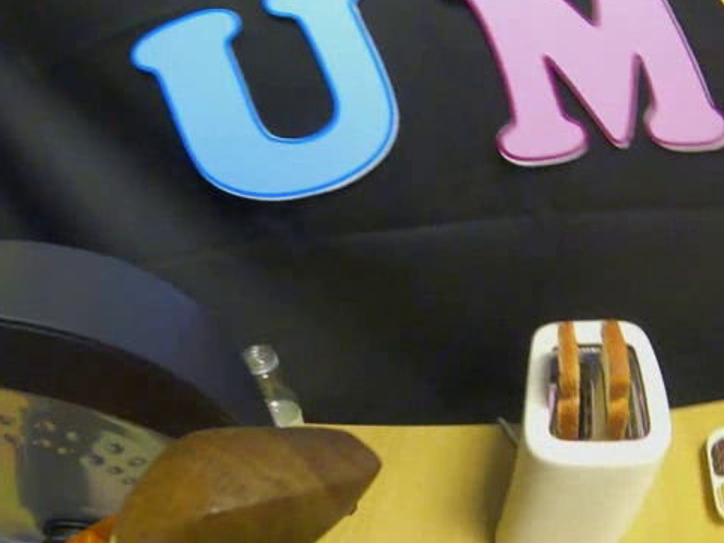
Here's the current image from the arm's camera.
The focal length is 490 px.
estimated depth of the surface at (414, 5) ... 52.0 cm
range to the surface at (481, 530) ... 44.1 cm
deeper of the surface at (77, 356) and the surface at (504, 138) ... the surface at (504, 138)
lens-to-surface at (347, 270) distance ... 64.5 cm
